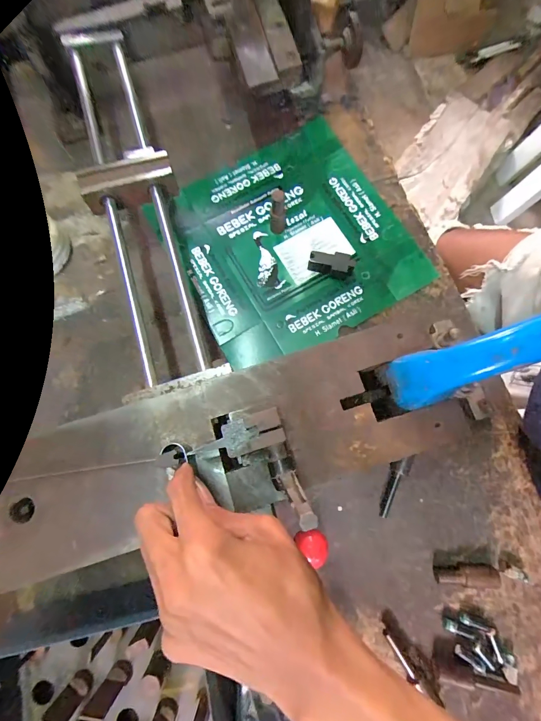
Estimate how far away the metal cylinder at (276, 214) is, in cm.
41.6
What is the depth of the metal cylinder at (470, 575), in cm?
35.0
